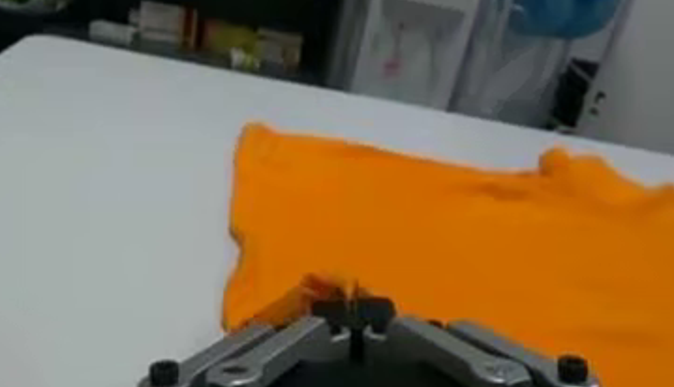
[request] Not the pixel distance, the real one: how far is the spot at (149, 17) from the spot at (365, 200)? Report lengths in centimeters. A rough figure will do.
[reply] ~157 cm
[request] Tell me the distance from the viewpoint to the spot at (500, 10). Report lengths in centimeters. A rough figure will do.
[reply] ~185 cm
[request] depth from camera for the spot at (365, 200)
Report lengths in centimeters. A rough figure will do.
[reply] ~53 cm
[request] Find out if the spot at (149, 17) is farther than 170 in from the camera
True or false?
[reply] false
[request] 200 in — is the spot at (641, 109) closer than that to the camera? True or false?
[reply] true
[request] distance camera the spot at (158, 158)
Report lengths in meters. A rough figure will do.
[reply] ~0.52 m
